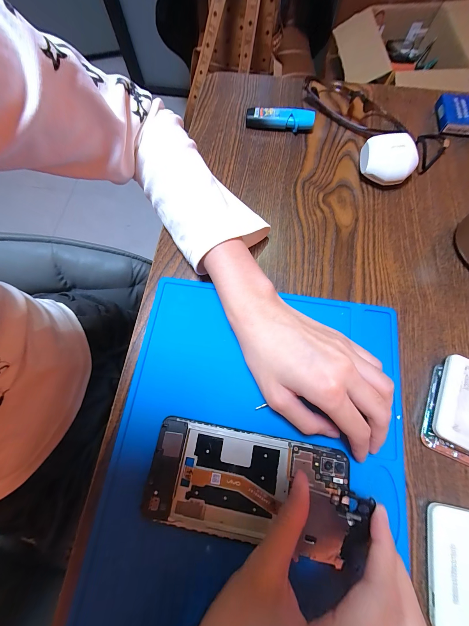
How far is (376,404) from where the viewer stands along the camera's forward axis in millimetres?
161

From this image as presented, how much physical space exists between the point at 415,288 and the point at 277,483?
22.0 centimetres

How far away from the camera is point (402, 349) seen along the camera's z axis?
0.721 feet

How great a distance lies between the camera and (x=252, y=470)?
0.613ft

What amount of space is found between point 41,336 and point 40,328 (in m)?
0.014

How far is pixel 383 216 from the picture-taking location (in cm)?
26.4

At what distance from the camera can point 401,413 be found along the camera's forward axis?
200 millimetres

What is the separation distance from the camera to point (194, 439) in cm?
19.4

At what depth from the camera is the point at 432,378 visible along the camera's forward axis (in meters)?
0.210

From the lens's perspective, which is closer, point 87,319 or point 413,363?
point 413,363

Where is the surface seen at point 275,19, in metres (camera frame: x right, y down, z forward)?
(0.113, -0.807, 0.660)

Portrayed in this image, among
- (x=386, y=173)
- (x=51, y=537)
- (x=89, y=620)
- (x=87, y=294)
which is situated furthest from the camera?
(x=87, y=294)

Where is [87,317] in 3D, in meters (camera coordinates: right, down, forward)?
(-0.244, 0.008, 0.398)

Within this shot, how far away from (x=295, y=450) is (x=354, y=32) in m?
1.155

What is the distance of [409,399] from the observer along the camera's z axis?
0.677ft

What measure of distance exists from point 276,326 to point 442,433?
0.153 meters

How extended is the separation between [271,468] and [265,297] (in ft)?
0.439

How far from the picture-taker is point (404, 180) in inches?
10.71

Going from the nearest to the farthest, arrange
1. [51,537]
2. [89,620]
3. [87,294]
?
1. [89,620]
2. [51,537]
3. [87,294]

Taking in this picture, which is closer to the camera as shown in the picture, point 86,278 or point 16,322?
point 16,322

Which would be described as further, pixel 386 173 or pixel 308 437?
pixel 386 173

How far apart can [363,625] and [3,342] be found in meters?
0.378

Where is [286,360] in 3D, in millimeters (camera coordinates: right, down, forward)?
(36, 33, 169)
